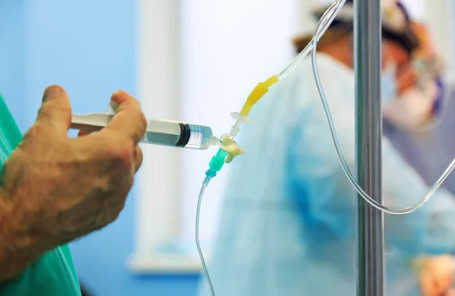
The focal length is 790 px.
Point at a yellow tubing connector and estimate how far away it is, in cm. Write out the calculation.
Pixel: (258, 94)
Edges: (240, 114), (274, 75)
Span in the image = sqrt((274 - 240)^2 + (114 - 75)^2) = 52 px
Physical span: about 4.8 cm
Depth = focal length * physical span / span in the image = 790 * 4.8 / 52 = 72.9 cm
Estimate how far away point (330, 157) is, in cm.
121.1
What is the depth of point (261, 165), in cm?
126.0
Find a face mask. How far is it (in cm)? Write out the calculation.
Pixel: (413, 106)
Edges: (393, 122), (437, 87)
Span in the image = sqrt((437 - 393)^2 + (122 - 87)^2) = 56 px
Physical span: about 12.3 cm
Depth = focal length * physical span / span in the image = 790 * 12.3 / 56 = 173.5 cm
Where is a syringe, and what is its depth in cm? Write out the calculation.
Pixel: (155, 131)
Edges: (72, 119), (219, 140)
Span in the image = sqrt((219 - 72)^2 + (140 - 119)^2) = 148 px
Physical span: about 13.3 cm
Depth = focal length * physical span / span in the image = 790 * 13.3 / 148 = 71.0 cm
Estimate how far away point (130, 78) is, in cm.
200.0
